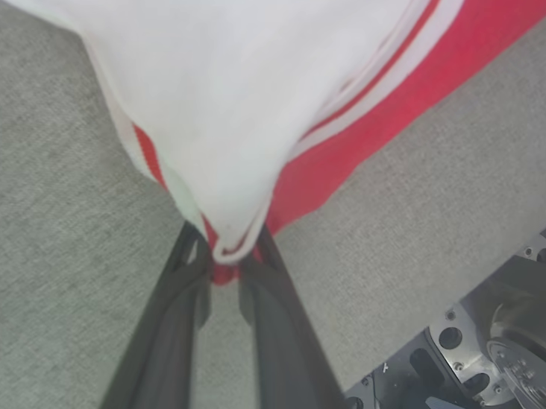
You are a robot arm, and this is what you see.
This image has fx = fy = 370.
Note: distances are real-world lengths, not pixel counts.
Work out how far point (33, 366) is from point (266, 18).
160 millimeters
Work out how far point (16, 189) is from point (485, 141).
195 millimeters
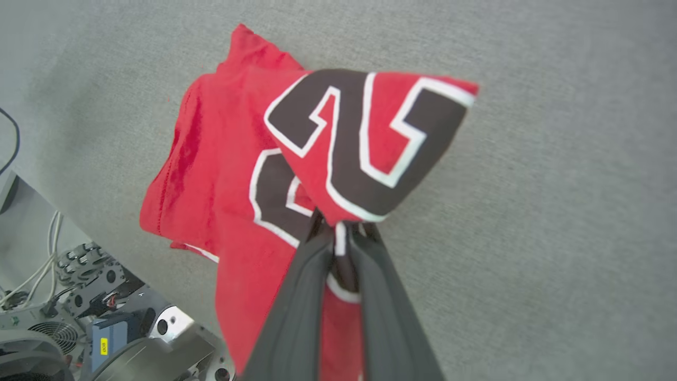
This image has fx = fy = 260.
Work out how far point (465, 33) is from point (309, 42).
123 millimeters
Work out how far point (429, 308) is from point (54, 92).
461 millimeters
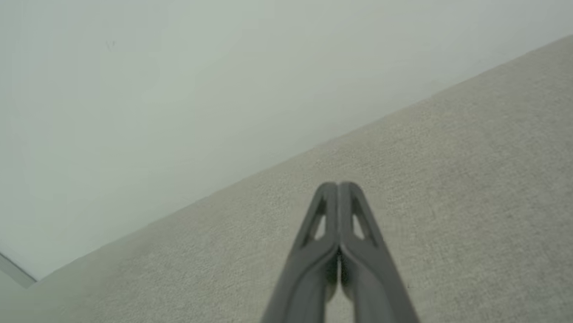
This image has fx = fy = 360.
Work out how far point (421, 153) is from point (153, 208).
690 millimeters
Work out how far point (569, 83) is from point (248, 116).
522 millimeters
